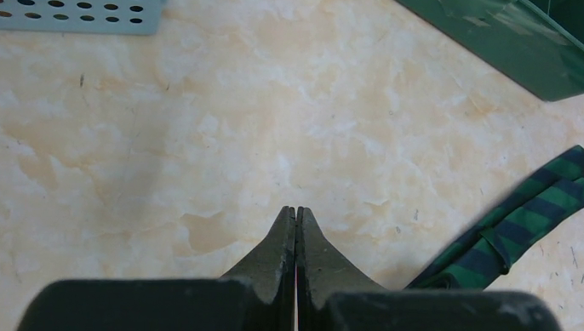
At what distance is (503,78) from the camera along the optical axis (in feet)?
1.388

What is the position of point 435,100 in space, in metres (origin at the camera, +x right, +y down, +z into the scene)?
(0.147, -0.066, 0.374)

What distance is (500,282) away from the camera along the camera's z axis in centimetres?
35.6

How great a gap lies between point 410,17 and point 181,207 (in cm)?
30.1

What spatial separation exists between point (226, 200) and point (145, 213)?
5.7 centimetres

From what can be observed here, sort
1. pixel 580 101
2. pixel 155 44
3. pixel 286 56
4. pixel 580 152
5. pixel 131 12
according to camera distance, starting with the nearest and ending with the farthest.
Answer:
pixel 131 12 → pixel 155 44 → pixel 286 56 → pixel 580 152 → pixel 580 101

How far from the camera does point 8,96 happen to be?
0.233 meters

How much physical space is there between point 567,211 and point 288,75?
34.6cm

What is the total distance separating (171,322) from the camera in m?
0.031

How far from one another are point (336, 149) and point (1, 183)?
0.236 m

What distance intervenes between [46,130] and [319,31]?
231 mm

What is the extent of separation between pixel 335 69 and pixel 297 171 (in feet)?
0.343

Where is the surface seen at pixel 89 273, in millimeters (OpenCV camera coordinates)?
(-127, 68, 230)

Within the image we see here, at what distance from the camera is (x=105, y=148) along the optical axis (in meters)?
0.248

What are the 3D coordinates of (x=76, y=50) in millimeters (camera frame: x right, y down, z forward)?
(-148, -79, 253)

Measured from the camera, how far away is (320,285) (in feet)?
0.249

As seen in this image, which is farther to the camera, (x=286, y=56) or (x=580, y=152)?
(x=580, y=152)

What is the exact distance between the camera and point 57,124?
24.0 centimetres

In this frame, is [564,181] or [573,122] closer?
[564,181]

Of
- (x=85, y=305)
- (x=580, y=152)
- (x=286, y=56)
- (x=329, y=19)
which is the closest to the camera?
(x=85, y=305)

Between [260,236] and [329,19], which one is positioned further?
[329,19]

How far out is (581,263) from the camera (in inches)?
16.20

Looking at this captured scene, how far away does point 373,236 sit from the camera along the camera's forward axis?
0.314 metres
